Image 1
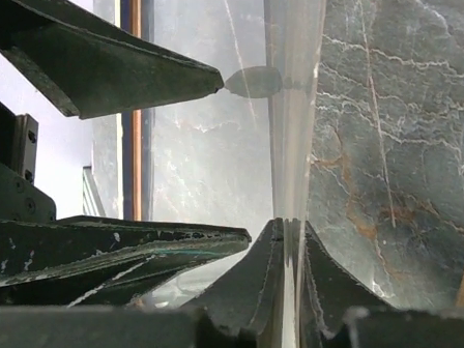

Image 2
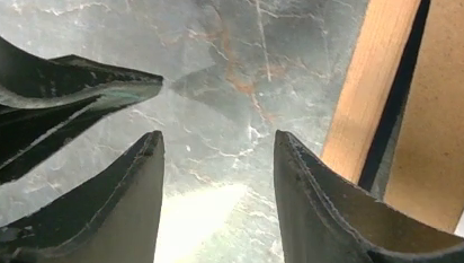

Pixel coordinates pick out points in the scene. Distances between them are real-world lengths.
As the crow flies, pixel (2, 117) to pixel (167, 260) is 11.9 cm.
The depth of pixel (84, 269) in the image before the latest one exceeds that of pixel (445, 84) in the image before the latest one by 3.0 cm.
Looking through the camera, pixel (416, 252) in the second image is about 6.8 cm away.
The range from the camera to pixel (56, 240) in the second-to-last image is 13.5 cm.
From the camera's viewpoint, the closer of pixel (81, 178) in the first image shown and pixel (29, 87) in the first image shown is pixel (29, 87) in the first image shown.
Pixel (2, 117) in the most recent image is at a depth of 17.3 cm.
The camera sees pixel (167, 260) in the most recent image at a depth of 25.5 cm.
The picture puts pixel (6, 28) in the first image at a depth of 17.2 cm.
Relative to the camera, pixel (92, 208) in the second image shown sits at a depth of 8.8 cm.
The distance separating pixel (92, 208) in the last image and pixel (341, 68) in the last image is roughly 11.7 cm.
